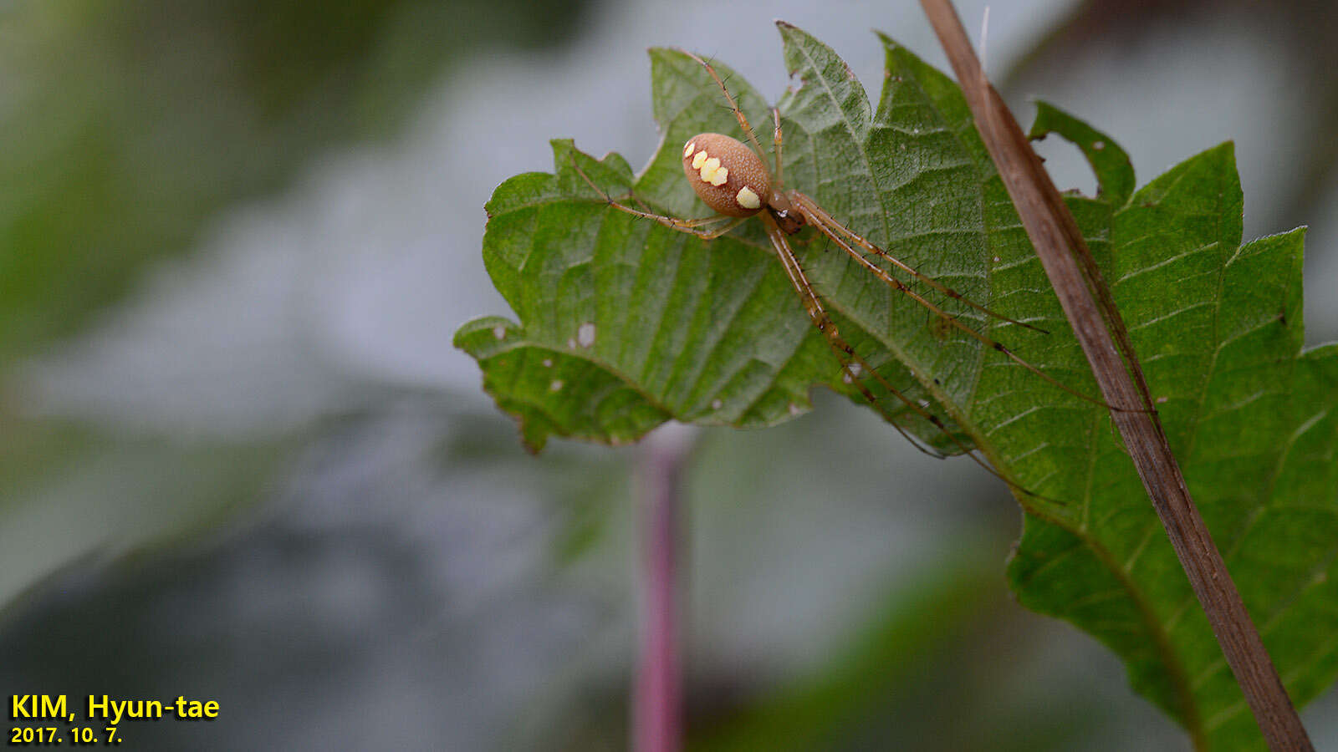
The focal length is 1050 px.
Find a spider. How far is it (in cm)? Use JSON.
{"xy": [789, 215], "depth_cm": 6.7}
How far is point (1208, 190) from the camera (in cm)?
5.2
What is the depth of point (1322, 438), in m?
0.06
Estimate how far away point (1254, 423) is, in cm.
5.9
